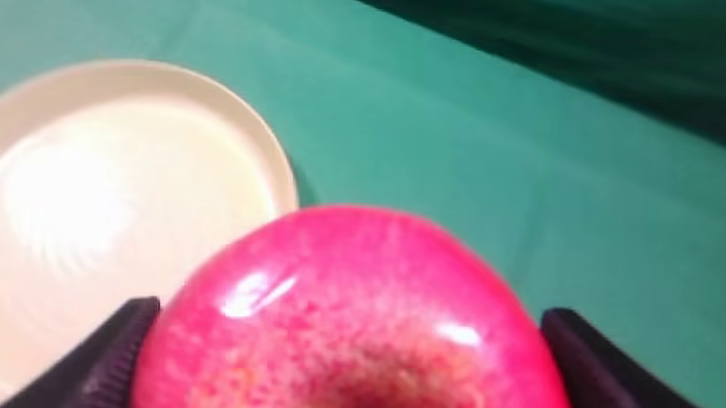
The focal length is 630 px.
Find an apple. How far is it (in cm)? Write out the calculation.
Location: (344, 350)
Edges: (142, 349), (547, 349)
Size in pixels = 547 - 142 = 405 px
Real size ≈ 6.0 cm
Distance = focal length * real size / size in pixels = 630 * 6.0 / 405 = 9.3 cm
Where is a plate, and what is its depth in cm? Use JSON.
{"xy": [89, 187], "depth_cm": 32.6}
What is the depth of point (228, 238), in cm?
31.1
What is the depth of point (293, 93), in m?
0.358
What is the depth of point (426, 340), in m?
0.086
